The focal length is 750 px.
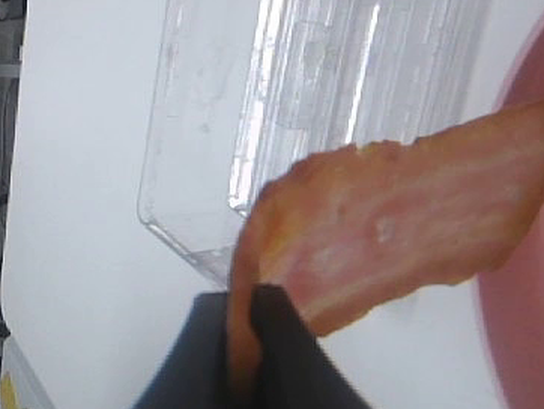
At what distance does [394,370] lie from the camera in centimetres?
31.0

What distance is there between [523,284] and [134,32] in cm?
32.3

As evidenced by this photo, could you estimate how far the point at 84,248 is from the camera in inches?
21.78

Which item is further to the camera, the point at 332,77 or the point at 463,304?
the point at 332,77

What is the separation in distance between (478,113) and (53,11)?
1.382ft

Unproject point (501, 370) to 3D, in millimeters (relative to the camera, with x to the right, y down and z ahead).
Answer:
(68, 49, 234)

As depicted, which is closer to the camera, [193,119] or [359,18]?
[359,18]

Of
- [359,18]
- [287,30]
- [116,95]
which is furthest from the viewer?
[116,95]

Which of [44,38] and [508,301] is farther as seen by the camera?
[44,38]

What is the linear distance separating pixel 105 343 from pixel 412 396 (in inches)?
11.21

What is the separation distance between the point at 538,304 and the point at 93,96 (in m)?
0.377

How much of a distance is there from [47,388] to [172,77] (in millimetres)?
359

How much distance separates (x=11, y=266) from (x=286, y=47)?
1.420ft

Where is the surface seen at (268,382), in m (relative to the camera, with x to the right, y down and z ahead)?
(-0.001, 0.021, 0.091)

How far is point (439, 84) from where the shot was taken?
285 mm

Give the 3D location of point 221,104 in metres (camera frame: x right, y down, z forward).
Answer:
(-0.026, -0.052, 0.390)

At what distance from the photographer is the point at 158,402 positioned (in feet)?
0.282

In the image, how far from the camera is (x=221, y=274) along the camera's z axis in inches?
12.68

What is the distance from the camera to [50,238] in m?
0.609

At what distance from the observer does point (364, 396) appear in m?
0.326

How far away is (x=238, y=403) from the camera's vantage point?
99mm

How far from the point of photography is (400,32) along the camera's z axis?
29.8cm

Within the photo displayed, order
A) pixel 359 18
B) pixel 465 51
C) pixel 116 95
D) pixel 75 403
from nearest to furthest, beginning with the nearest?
1. pixel 465 51
2. pixel 359 18
3. pixel 116 95
4. pixel 75 403
